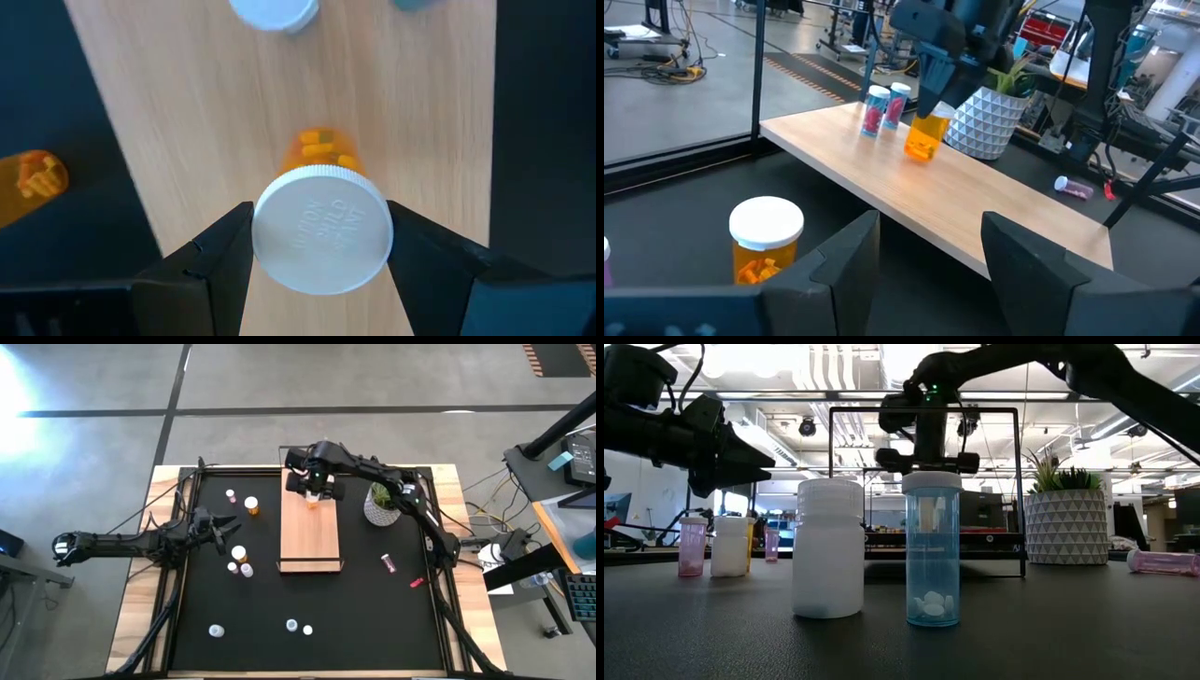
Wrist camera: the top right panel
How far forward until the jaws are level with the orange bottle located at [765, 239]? 58 millimetres
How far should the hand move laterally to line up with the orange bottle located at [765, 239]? 93 millimetres left
